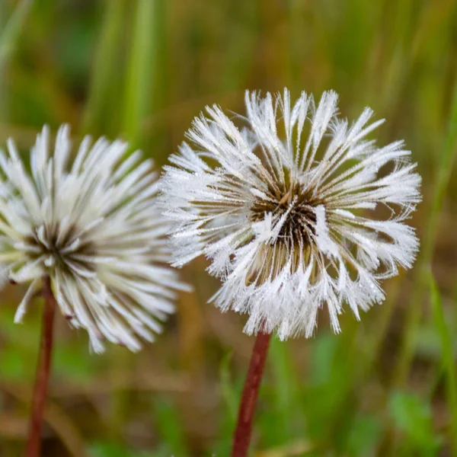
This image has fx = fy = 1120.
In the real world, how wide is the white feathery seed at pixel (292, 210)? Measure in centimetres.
4 cm
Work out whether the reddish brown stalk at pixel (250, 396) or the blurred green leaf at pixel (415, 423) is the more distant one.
The blurred green leaf
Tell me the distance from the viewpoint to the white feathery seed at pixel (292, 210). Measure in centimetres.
17 cm
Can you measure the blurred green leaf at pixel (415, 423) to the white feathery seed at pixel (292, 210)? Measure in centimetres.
7 cm
